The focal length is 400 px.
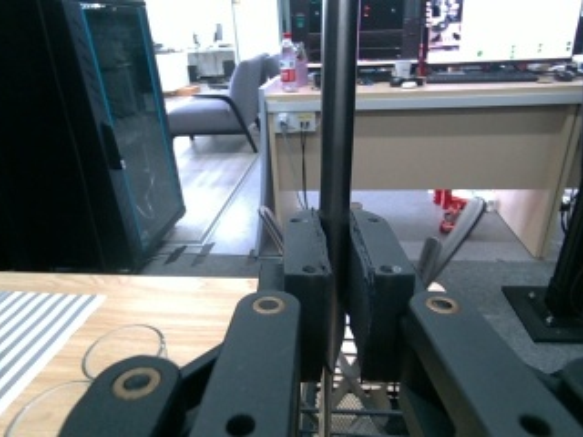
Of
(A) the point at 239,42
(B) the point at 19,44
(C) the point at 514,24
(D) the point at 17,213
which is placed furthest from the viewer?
(A) the point at 239,42

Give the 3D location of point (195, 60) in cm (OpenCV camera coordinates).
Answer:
(-114.5, -189.3, 476.1)

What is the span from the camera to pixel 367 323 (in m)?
0.08

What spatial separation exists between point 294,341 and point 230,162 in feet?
10.72

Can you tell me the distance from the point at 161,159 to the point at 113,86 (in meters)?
0.48

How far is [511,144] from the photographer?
1.55 m

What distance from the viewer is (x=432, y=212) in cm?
222.6

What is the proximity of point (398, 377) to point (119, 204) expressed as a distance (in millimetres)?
1663

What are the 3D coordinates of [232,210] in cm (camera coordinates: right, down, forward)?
(-35.8, -5.0, 242.0)

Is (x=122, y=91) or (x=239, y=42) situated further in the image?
(x=239, y=42)

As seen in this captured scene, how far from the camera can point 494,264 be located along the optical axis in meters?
1.73

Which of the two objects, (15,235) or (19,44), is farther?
(15,235)

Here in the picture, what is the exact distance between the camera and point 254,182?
9.260 feet

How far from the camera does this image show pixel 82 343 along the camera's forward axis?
1.606 ft

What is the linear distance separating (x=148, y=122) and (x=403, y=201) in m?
1.48

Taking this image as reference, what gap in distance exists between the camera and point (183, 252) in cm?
199.9

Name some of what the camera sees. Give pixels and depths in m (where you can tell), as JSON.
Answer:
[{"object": "striped mat", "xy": [0, 319], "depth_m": 0.541}, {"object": "wooden desk", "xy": [188, 304], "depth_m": 0.544}, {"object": "basket", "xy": [343, 405]}, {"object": "dark upright rod", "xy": [337, 110]}]

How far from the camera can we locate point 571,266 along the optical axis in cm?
128.6
